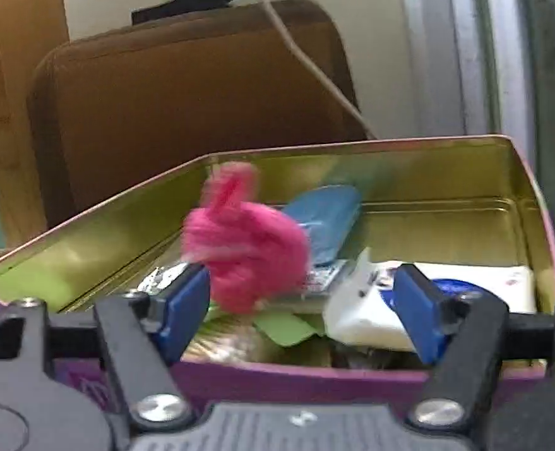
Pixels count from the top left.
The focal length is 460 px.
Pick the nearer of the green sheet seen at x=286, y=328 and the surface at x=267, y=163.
green sheet seen at x=286, y=328
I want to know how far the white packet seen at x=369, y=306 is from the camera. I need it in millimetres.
228
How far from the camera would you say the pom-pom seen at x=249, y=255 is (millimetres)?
241
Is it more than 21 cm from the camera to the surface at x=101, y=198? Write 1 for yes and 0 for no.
1
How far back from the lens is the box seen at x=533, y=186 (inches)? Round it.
9
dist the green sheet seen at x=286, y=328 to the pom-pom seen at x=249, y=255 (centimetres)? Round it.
4
